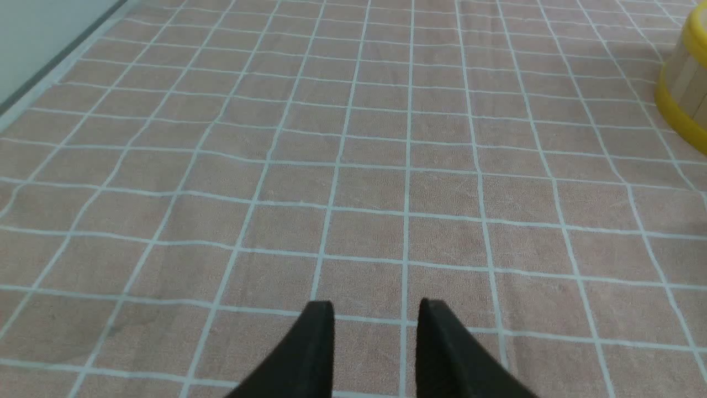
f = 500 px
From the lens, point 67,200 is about 304 mm away.
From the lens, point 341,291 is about 263 mm away.
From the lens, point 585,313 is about 259 mm away.
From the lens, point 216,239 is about 286 mm away.
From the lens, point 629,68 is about 463 mm away.
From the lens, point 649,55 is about 487 mm away.
